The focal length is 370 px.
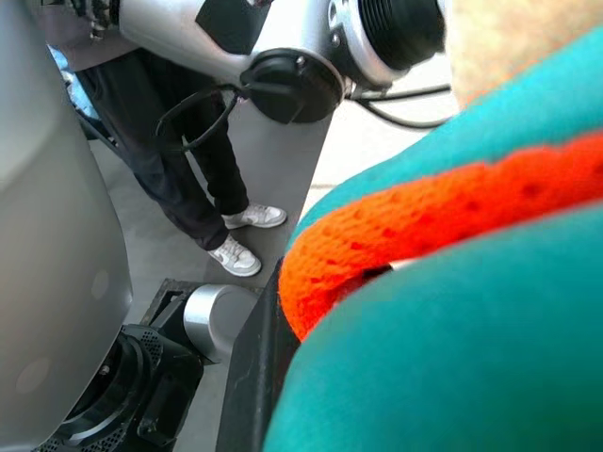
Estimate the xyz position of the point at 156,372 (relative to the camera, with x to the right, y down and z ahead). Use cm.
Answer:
(-10.2, 10.8, 27.1)

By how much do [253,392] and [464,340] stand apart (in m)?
0.035

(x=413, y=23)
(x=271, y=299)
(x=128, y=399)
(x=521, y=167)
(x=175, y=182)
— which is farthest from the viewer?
(x=175, y=182)

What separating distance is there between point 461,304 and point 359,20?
0.615ft

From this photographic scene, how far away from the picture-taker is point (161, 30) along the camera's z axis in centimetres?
23.3

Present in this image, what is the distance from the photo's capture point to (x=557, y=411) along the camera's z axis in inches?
1.69

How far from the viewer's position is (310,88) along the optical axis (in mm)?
216

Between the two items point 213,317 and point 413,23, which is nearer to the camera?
point 413,23

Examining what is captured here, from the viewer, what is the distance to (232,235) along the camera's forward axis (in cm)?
119.3

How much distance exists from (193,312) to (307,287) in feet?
0.969

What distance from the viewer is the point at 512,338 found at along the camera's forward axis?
4.5 centimetres

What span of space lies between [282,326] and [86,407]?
0.245 meters

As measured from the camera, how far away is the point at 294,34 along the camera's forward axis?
0.684ft

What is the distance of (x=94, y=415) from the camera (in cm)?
24.2

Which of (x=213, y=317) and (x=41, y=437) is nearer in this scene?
(x=41, y=437)

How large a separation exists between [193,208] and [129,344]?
72.8cm

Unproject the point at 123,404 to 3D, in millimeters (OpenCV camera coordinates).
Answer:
(-117, 122, 251)

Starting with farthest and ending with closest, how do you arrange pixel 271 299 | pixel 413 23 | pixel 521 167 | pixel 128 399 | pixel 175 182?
pixel 175 182 > pixel 128 399 > pixel 413 23 > pixel 271 299 > pixel 521 167

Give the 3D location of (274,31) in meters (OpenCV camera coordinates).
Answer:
(-0.012, -0.111, 0.214)

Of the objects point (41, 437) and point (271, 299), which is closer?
point (271, 299)

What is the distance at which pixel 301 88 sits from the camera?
21.7 centimetres

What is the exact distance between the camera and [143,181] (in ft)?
3.021
